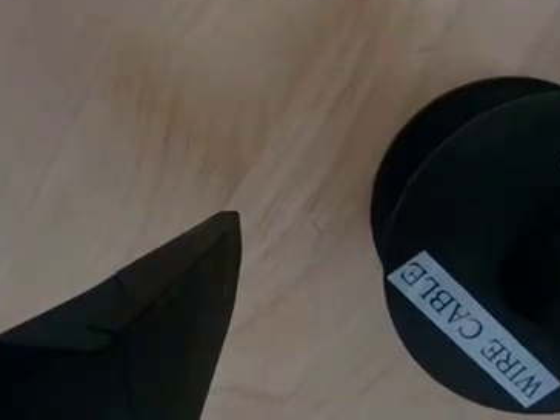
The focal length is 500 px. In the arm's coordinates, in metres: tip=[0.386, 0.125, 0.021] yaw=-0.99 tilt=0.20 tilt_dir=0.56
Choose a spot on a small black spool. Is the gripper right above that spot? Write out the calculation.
Small black spool: at (480, 194)
Spot straight below the gripper: (381, 233)
Offset right in the image: about 0.017 m
Offset up in the image: about 0.013 m
Image right, in the arm's axes = (cos(yaw), sin(yaw)) = (cos(-0.99), sin(-0.99)) = (0.549, -0.836)
Image up, in the arm's axes = (-sin(yaw), cos(yaw)) = (0.836, 0.549)
Move = offset right * image right + offset up * image up = 0.017 * (0.549, -0.836) + 0.013 * (0.836, 0.549) = (0.020, -0.007) m
Goal = tip + move = (0.386, 0.125) + (0.020, -0.007) = (0.406, 0.118) m
Distance to move = sqrt(0.020^2 + (-0.007)^2) = 0.021 m
Lined up (within 0.02 m)? 0.021 >= 0.02, so no
